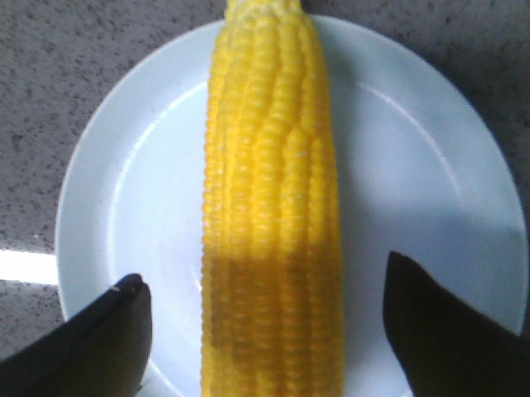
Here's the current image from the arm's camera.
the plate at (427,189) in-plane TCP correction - Right 57 mm and up 18 mm
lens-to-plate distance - 150 mm
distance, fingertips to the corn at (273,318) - 11 mm
